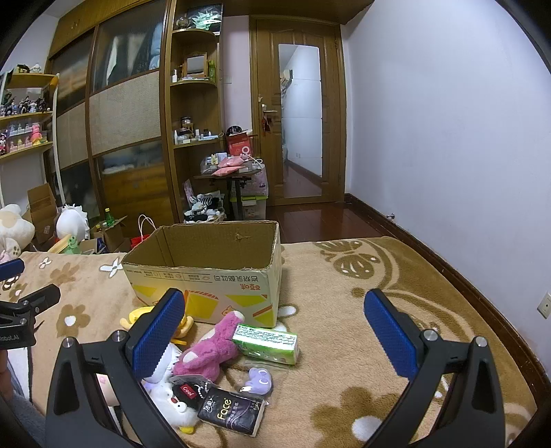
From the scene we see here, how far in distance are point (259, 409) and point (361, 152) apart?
2044 mm

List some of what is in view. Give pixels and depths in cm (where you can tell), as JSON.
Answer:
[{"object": "black tissue pack", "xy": [234, 410]}, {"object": "green tissue pack", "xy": [265, 341], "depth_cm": 21.5}]

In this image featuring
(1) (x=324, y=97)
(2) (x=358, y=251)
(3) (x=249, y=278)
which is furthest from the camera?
(1) (x=324, y=97)

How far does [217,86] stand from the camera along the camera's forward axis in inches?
49.41

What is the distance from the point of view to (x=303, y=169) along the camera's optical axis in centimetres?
205.3

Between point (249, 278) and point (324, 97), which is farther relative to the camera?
point (324, 97)

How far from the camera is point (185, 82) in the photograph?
1035 mm

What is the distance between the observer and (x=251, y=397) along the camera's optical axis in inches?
6.94

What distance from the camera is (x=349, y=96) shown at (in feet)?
5.685

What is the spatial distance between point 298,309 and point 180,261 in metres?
0.269

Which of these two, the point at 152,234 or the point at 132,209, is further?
the point at 132,209

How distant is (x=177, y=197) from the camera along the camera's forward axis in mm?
1329

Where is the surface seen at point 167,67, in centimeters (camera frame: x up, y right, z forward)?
(104.2, -69.5, 94.2)

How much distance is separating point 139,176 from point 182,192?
1.261 ft

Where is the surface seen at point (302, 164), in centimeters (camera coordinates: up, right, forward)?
(63.7, 27.6, 203.0)

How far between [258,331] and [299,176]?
1.979 metres

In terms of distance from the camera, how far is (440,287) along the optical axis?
33.1cm

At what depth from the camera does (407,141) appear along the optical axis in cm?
114.5
